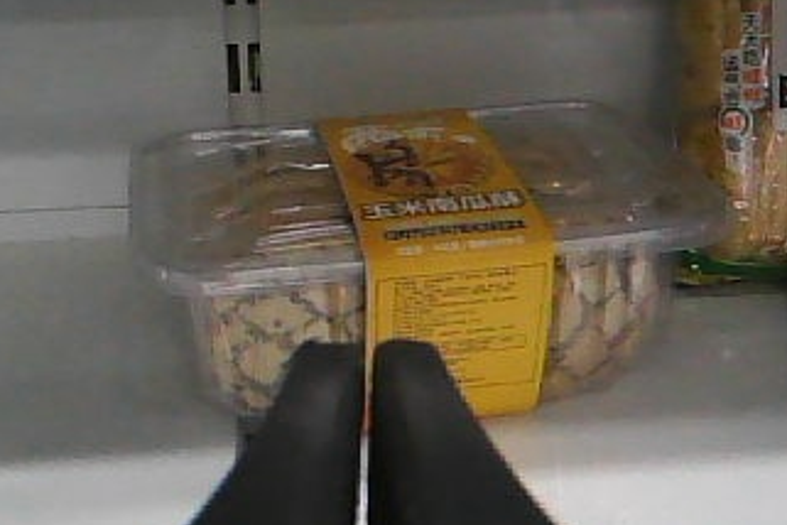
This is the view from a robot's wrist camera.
Question: Where is the yellow label left-right relative to the gripper fingers, and how far?
Answer: right by 27 millimeters

Question: How far does the hand have to reach forward to get level with the yellow label?
Answer: 310 millimeters

